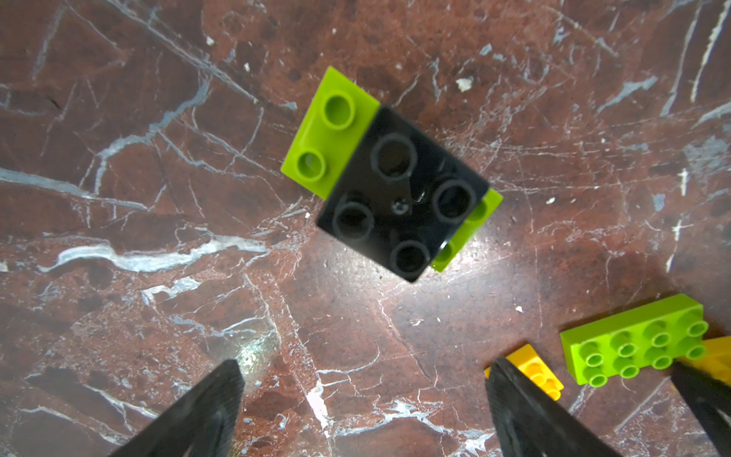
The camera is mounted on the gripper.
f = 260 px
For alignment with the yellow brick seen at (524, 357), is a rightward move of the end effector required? Yes
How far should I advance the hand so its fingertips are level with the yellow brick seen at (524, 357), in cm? About 3.9 cm
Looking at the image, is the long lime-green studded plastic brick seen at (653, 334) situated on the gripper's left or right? Right
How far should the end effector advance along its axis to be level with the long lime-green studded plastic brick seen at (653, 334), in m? About 0.034 m
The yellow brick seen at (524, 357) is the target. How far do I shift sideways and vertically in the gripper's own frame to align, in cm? 9.2 cm to the right, 4.1 cm down
